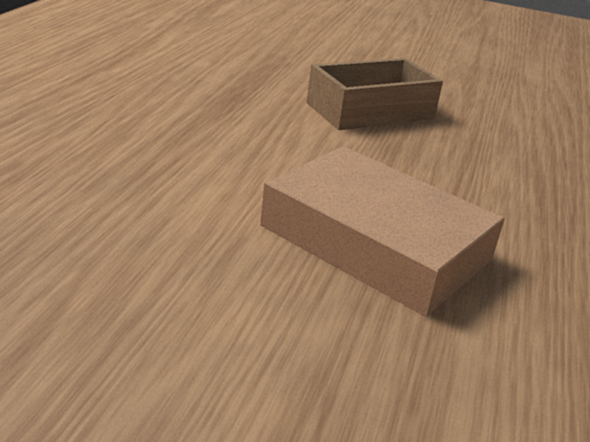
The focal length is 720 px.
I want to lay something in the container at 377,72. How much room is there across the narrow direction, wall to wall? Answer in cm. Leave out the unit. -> 4.6
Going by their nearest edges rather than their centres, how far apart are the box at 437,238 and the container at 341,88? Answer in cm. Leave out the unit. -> 9.0
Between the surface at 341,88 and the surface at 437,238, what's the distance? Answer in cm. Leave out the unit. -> 20.1
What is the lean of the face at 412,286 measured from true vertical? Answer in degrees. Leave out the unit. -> 0
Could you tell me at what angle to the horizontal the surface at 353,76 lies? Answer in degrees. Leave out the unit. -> 90
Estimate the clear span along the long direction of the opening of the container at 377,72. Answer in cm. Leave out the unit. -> 8.5
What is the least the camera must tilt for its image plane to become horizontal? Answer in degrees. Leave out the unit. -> 58
